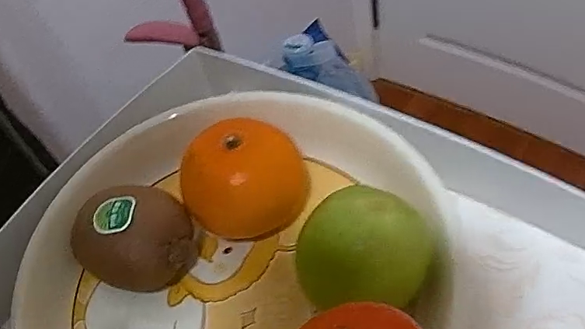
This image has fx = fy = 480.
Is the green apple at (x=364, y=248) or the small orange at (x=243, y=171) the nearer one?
the green apple
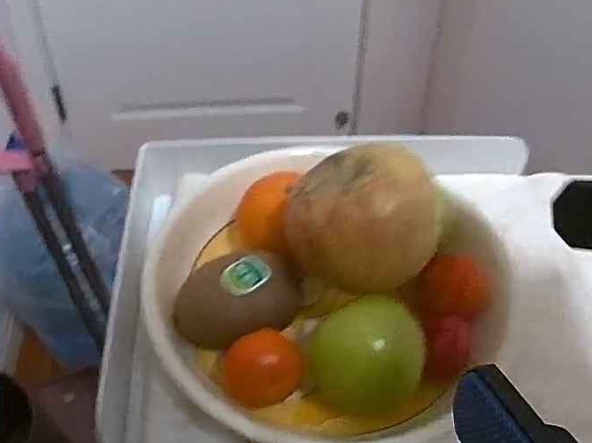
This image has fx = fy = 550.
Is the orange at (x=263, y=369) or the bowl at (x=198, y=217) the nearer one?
the orange
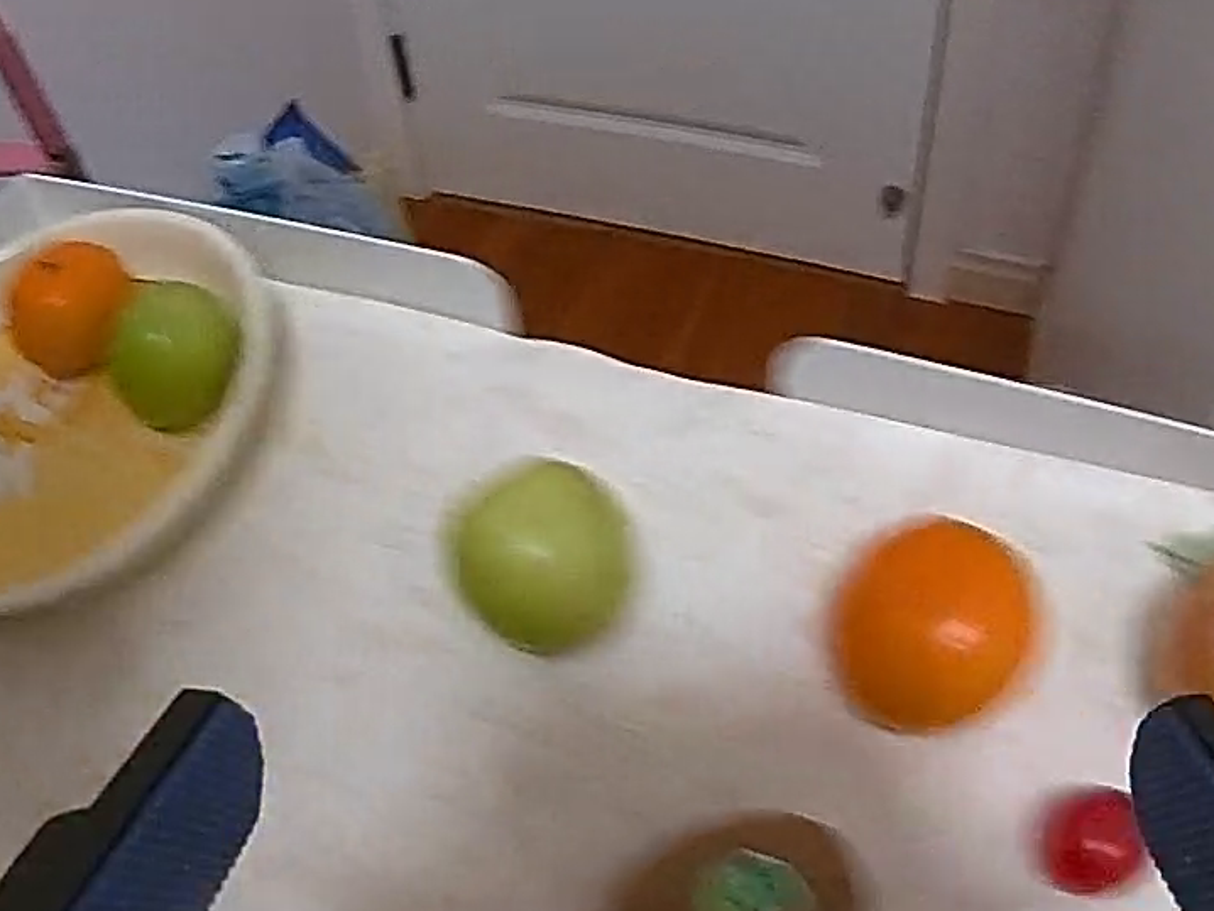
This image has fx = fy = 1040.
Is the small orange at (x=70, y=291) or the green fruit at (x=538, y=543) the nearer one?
the green fruit
